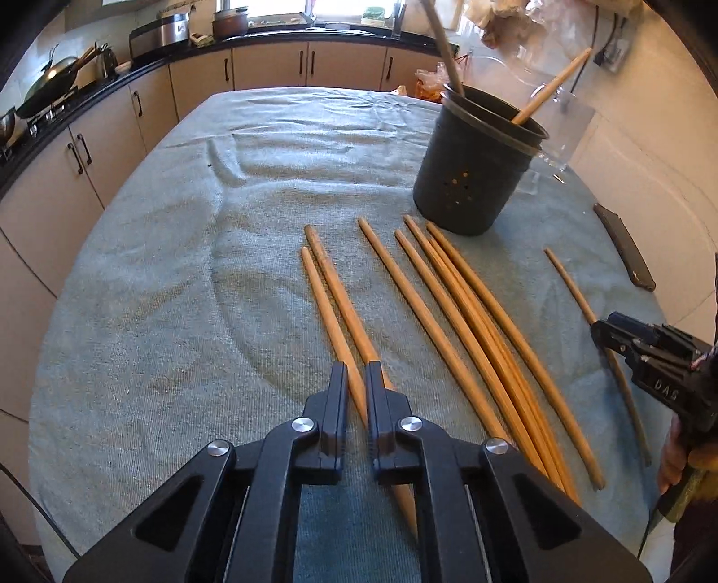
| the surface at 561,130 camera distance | 31.4 cm. |
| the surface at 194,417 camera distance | 10.9 cm. |
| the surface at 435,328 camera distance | 15.0 cm. |
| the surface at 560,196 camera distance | 29.4 cm. |
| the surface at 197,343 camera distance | 12.9 cm. |
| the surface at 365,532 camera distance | 9.2 cm. |
